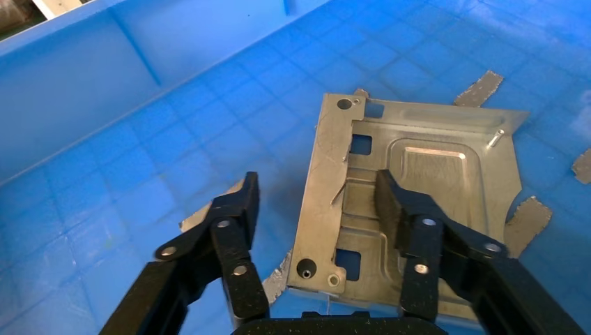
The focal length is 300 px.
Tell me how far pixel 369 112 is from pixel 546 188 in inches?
4.67

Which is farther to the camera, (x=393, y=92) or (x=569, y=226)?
(x=393, y=92)

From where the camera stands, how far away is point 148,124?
0.248m

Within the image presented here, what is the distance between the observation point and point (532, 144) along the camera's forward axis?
0.202m

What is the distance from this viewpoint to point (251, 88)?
0.256m

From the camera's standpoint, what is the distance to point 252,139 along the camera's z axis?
0.745 feet

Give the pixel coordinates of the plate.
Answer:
(431, 168)

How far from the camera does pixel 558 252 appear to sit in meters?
0.167

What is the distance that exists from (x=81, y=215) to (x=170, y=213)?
66mm

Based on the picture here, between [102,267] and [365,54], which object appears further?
[365,54]

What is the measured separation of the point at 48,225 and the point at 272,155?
16.3cm

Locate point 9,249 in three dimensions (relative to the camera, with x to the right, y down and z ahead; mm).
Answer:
(-193, 53, 203)

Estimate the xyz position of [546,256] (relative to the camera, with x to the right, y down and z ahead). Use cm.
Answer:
(13.9, 4.7, 16.7)

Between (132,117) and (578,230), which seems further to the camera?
(132,117)

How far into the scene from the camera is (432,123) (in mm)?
199

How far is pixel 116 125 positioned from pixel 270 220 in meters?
0.162

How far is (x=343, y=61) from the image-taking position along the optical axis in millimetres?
261

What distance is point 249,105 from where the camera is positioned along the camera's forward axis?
9.69 inches
